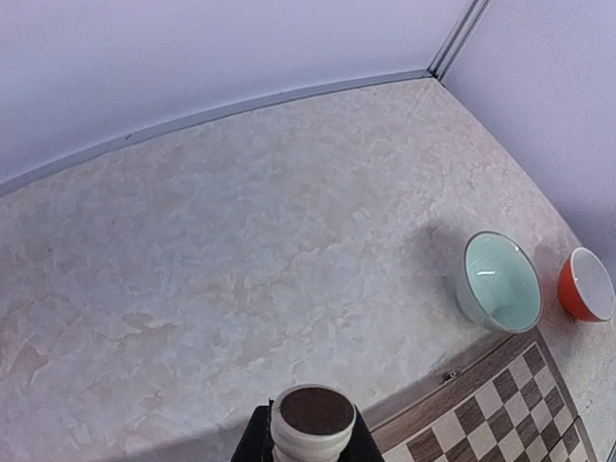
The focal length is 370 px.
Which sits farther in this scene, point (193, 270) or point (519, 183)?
point (519, 183)

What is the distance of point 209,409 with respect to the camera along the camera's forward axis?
271 millimetres

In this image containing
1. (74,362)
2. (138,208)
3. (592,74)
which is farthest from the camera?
(592,74)

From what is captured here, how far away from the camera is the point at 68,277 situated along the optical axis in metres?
0.291

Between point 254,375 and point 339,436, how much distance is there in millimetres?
256

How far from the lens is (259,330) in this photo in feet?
1.052

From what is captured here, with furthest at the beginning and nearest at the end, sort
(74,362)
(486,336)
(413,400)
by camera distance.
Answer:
(486,336)
(413,400)
(74,362)

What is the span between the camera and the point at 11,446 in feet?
0.645

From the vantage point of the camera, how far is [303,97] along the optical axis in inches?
20.78

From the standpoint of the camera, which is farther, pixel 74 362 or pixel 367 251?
pixel 367 251

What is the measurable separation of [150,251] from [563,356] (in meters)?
0.530

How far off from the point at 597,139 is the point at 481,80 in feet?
0.897

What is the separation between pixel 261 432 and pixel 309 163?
0.393 meters

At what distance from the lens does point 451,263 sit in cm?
42.6

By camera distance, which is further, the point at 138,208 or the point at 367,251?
the point at 367,251

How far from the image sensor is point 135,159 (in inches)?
14.99

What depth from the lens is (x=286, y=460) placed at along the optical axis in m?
0.063

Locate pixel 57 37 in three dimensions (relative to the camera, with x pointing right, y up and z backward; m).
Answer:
(-0.233, 0.183, -0.256)

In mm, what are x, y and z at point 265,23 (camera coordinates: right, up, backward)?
(-51, 257, -404)

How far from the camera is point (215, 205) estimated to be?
0.378 meters

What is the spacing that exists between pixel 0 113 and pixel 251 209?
29.5 centimetres

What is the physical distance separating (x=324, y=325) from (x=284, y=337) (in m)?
0.041

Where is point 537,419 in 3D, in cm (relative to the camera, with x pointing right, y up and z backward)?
(25.4, -20.6, -31.3)
